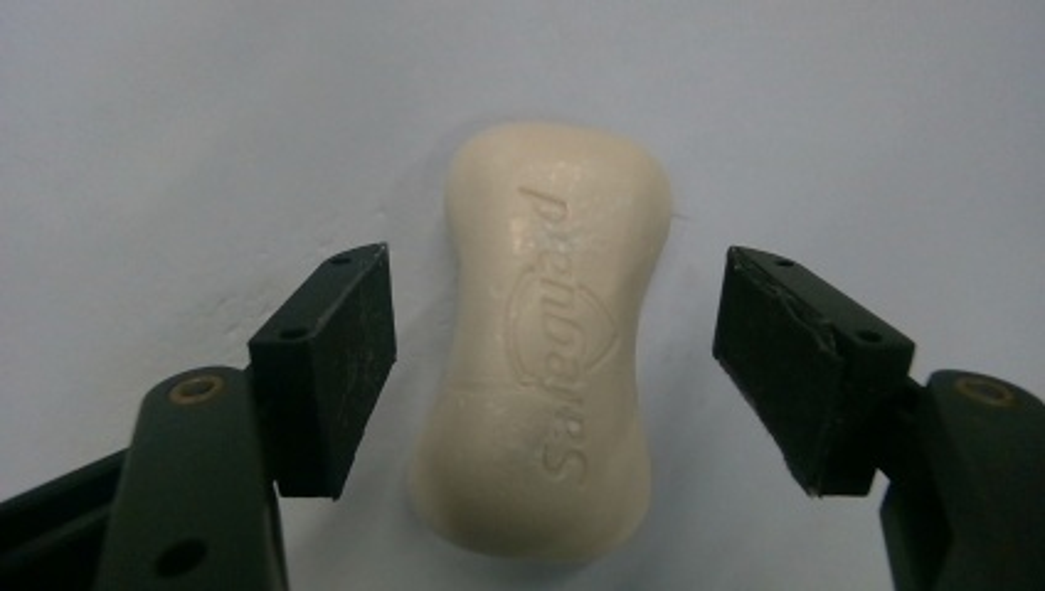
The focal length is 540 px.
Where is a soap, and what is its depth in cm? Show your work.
Location: (531, 459)
Opposite edges: (521, 558), (569, 127)
Size in pixels = √((569 − 521)² + (558 − 127)²) = 434 px
Physical size ≈ 9.1 cm
Distance from the camera = focal length × physical size ÷ size in pixels = 540 × 9.1 ÷ 434 = 11.3 cm
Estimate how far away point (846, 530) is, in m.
0.137
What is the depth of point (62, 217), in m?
0.131
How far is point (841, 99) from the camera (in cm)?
15.3
